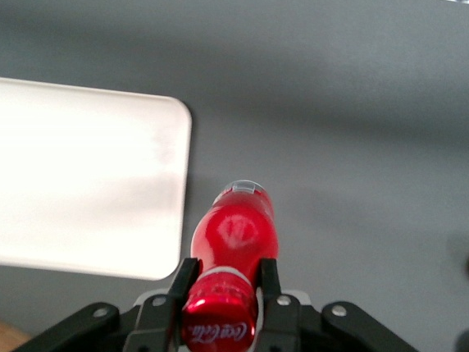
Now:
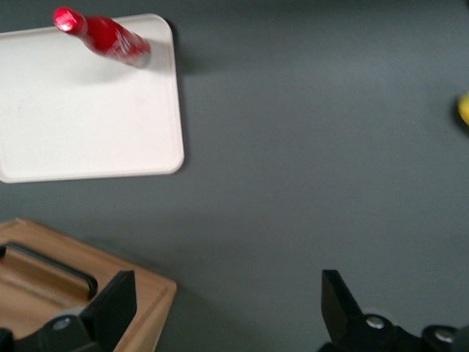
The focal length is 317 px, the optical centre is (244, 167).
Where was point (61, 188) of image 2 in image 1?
[27, 272]
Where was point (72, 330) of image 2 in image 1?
on the gripper
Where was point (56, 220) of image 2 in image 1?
[12, 308]
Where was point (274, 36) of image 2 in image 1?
[317, 157]
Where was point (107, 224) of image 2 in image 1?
hidden
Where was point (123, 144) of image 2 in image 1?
[116, 238]
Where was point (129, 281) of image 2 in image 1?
on the gripper
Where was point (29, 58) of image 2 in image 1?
[15, 112]
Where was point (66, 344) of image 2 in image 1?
on the gripper
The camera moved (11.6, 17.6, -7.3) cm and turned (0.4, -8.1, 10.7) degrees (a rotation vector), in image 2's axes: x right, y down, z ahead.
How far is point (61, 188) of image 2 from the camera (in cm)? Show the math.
In image 1: (27, 272)
Lens distortion: small
With the camera's turn undone = (27, 272) rotated by (-0.4, 8.1, -10.7) degrees = (108, 298)
Shift in y = 298 - 188 = 110 px
Pixels from centre = 298 - 167 = 131 px
Depth = (focal length · move down - pixels from centre · move ahead) / shift = (317 · 17.6 - 131 · (-7.3)) / 110 = (5579.2 - (-956.3)) / 110 = 6535.5 / 110 = 59.4 cm
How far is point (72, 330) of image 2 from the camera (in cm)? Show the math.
In image 1: it moves with the camera, so can't triangulate
Depth by eye ≈ 9.7 cm
